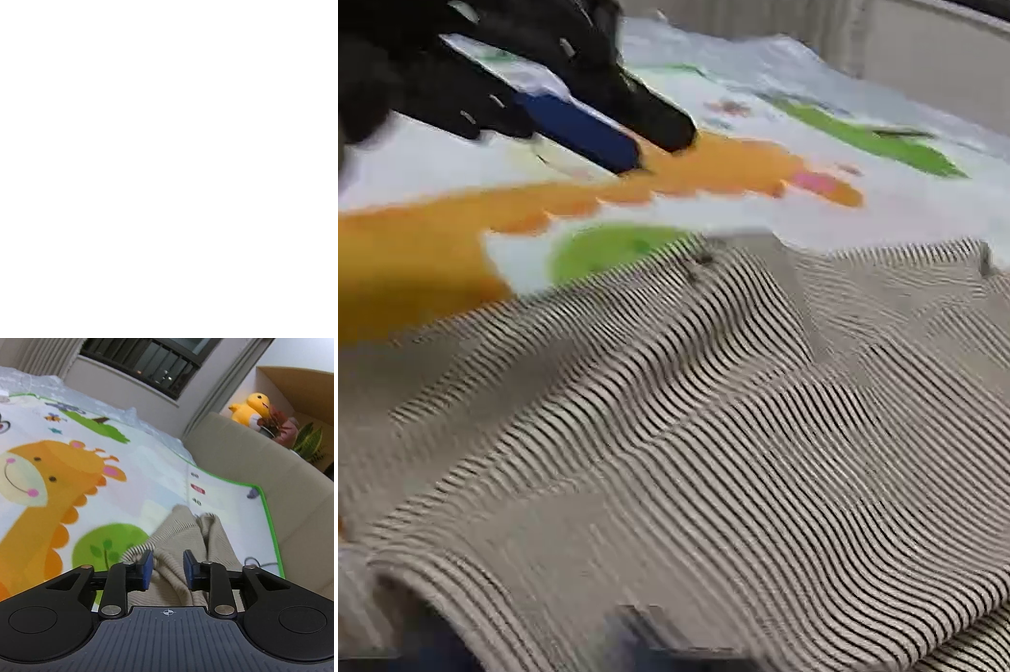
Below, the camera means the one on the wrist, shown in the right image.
Need depth of the cartoon play mat at (429,224) from the camera. Tell me briefly. Close to 405 millimeters.
depth of point (593,49)
Tell me briefly. Maybe 225 millimeters.
Which is farther from the spot the photo was taken from, point (791,166) or point (838,95)? Tell me briefly. My answer is point (838,95).
Which one's nearer, point (451,73) or point (935,21)? Tell me briefly. The closer one is point (451,73).
Camera distance of point (968,185)? Tell me briefly. Estimated at 715 millimeters.
Looking at this photo, what's the depth of point (608,91)? Tell me briefly. About 238 millimeters from the camera.
Point (451,73) and point (838,95): distance? Tell me briefly. ~961 millimeters
